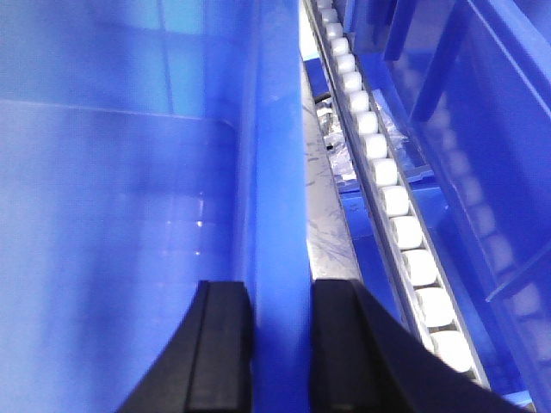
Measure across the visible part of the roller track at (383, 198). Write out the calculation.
True size ≈ 4.5 cm
Opposite edges: (367, 205), (410, 188)
Size in pixels = √((410 - 367)² + (205 - 188)²) = 46 px
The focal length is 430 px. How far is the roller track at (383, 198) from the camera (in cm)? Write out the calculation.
Depth = focal length × true size / size in pixels = 430 × 4.5 / 46 = 42.1 cm
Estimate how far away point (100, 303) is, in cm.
26.0
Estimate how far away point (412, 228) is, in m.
0.390
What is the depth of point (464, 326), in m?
0.337
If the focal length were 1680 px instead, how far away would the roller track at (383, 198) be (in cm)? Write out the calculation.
Depth = focal length × true size / size in pixels = 1680 × 4.5 / 46 = 164.3 cm
